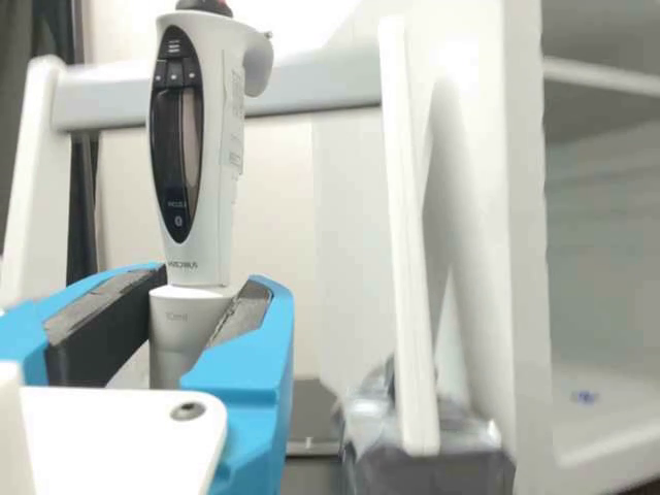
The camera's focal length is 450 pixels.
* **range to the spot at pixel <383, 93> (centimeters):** 31.5
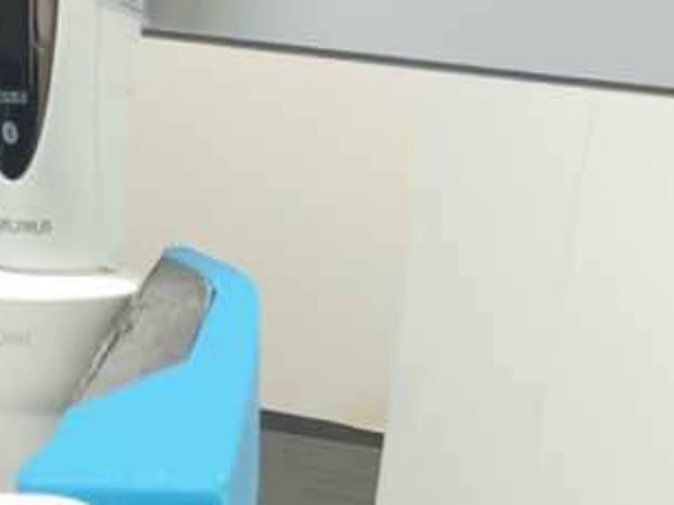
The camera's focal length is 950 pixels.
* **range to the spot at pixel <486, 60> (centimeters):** 18.2
